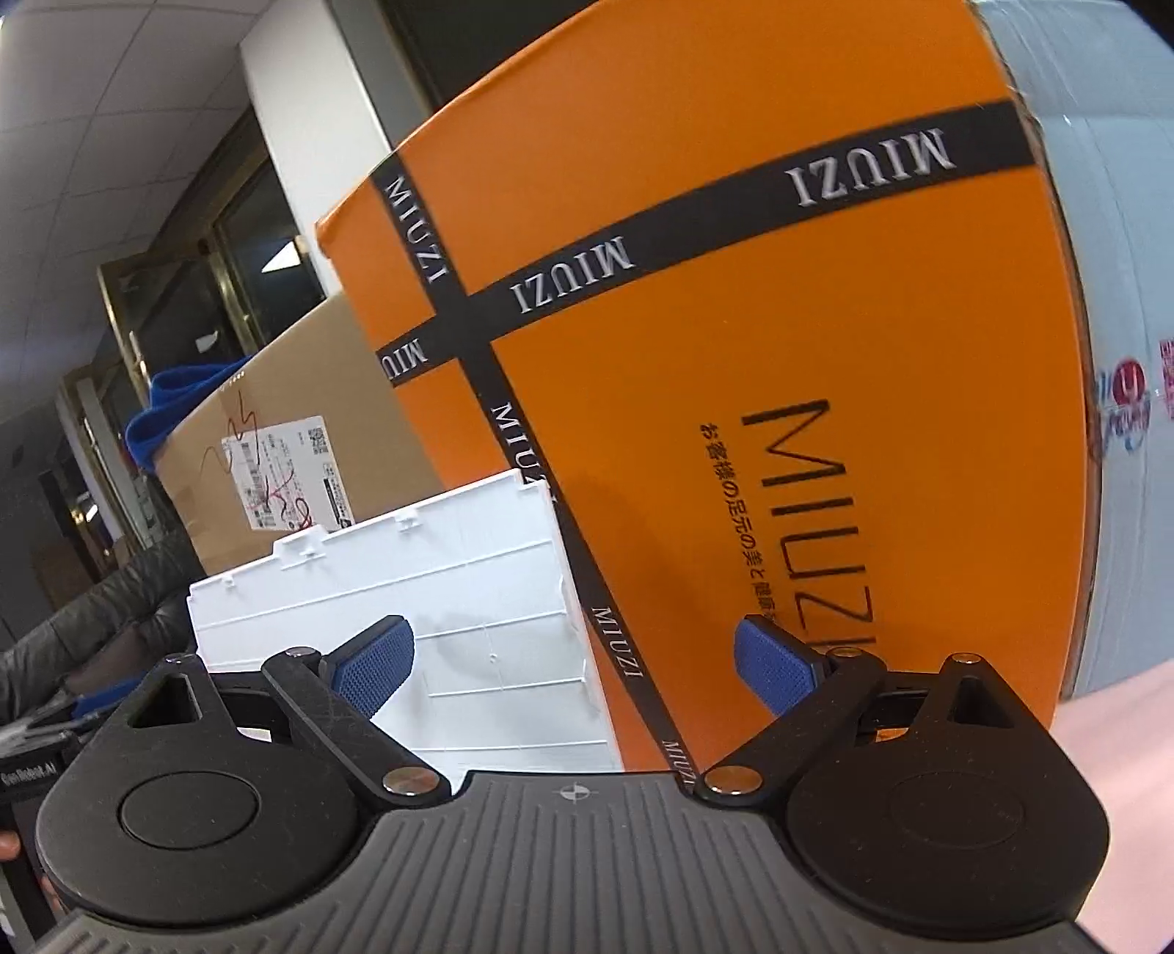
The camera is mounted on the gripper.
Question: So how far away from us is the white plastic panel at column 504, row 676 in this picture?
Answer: 6.0 in

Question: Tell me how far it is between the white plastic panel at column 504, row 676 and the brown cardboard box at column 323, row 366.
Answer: 8.5 in

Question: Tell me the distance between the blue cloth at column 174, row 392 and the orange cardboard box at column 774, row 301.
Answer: 19.2 in

